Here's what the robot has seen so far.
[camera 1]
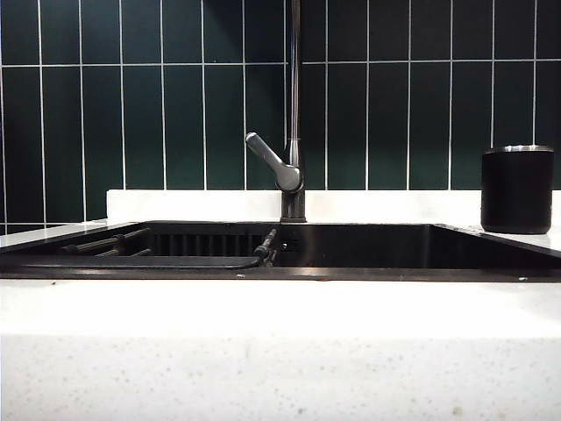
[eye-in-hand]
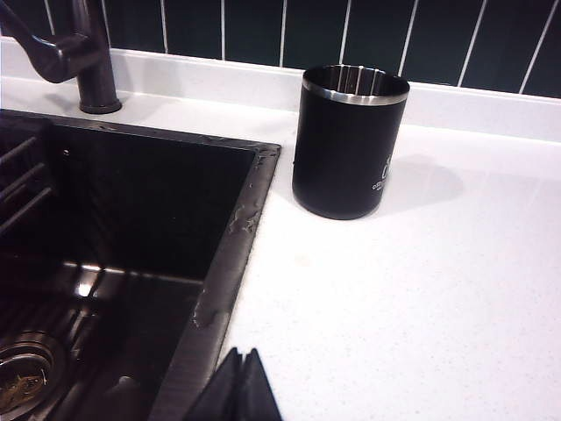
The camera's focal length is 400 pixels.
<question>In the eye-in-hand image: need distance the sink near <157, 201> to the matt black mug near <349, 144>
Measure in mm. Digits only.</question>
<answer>273</answer>
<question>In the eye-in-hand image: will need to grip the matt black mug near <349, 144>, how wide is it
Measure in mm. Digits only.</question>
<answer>79</answer>
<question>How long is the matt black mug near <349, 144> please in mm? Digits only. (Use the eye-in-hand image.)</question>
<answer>134</answer>
